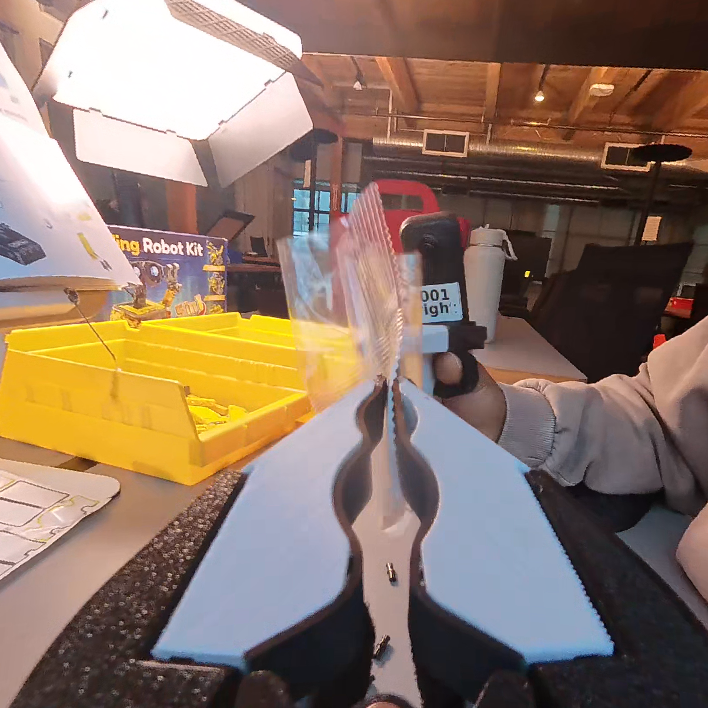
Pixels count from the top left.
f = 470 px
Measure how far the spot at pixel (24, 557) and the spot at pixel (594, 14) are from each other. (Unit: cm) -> As the crow flies, the spot at pixel (24, 557) to the spot at pixel (594, 14) is 487 centimeters.
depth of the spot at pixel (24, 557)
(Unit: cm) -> The estimated depth of the spot at pixel (24, 557) from the camera is 32 centimeters.
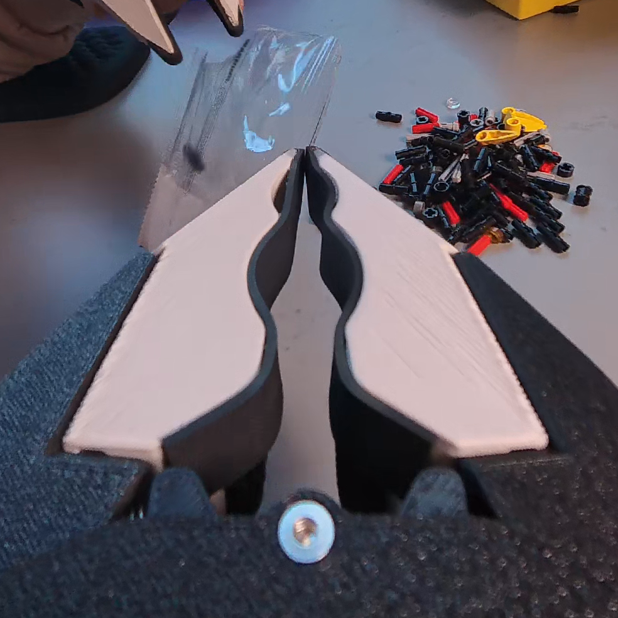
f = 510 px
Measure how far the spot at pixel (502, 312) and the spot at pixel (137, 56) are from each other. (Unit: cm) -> As the crow flies, the spot at pixel (502, 312) to the spot at pixel (137, 56) is 42 centimeters.
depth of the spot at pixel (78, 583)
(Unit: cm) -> The estimated depth of the spot at pixel (78, 583) from the camera is 5 centimeters.
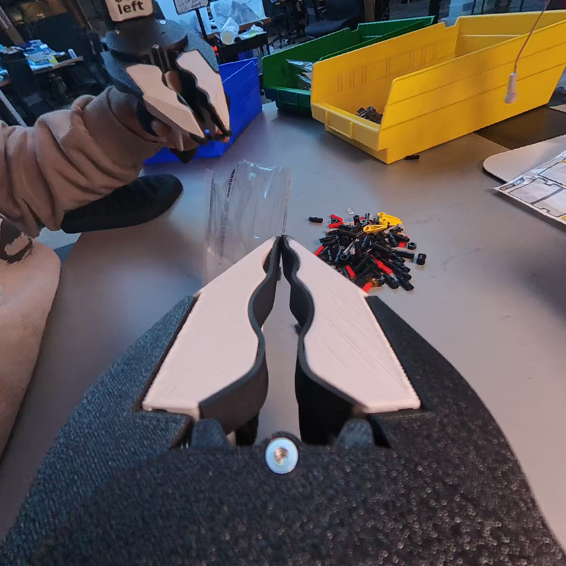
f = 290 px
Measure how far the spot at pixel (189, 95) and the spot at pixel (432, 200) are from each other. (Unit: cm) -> As the crow flies, the spot at pixel (189, 95) to the spot at pixel (432, 200) is 27 centimeters.
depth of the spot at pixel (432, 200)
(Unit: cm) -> The estimated depth of the spot at pixel (432, 200) from the camera is 31 centimeters.
